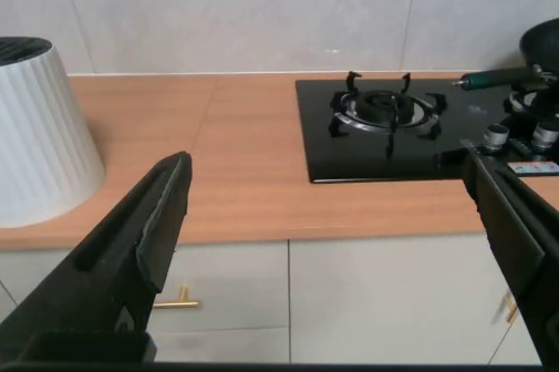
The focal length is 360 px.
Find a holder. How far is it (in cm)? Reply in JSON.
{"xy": [17, 128], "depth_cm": 38.9}
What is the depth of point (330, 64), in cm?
90.7
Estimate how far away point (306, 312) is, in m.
0.563
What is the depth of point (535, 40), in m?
0.776
